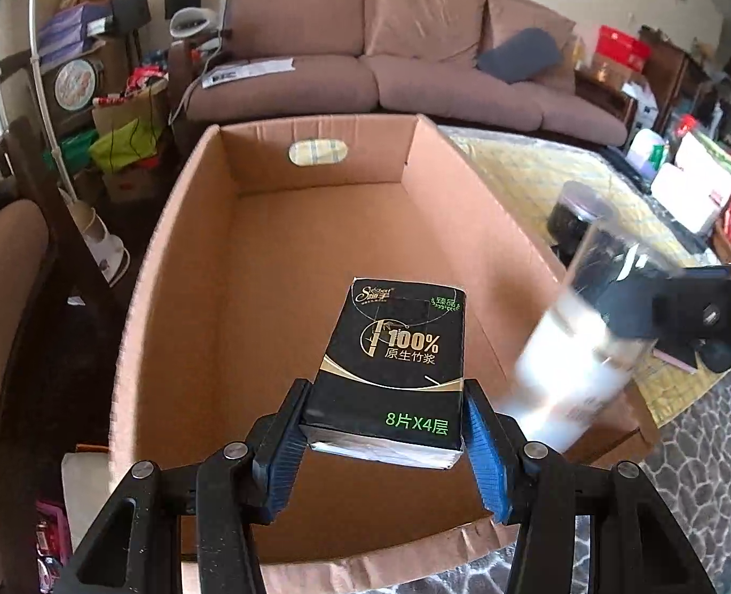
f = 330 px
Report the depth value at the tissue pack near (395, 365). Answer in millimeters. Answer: The depth is 107 mm.
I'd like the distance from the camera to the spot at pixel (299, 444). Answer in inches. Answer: Roughly 3.7 in.
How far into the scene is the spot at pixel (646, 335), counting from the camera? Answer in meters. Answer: Its depth is about 0.071 m.
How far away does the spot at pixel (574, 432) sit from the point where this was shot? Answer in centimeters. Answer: The spot at pixel (574, 432) sits about 11.2 cm away.
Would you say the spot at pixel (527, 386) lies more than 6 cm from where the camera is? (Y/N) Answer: Y
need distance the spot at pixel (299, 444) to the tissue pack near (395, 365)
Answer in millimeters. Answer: About 41 mm.
